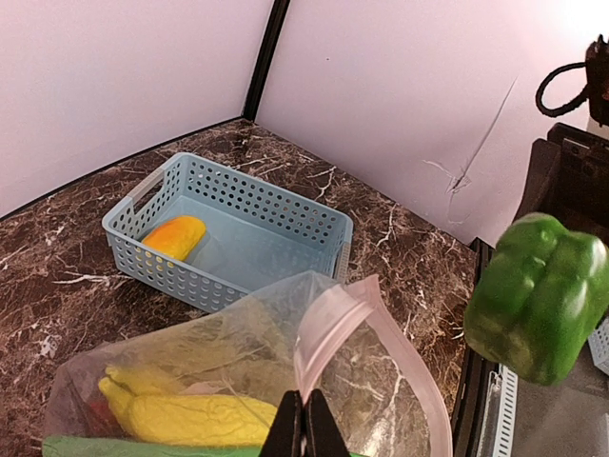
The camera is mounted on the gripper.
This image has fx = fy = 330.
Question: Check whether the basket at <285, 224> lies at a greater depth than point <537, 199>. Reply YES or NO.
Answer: YES

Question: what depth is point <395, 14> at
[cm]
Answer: 61.6 cm

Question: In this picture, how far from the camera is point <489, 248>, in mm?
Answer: 748 mm

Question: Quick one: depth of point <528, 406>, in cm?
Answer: 39.9 cm

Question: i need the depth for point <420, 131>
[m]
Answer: 0.722 m

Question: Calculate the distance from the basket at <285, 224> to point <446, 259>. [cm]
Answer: 36.6 cm

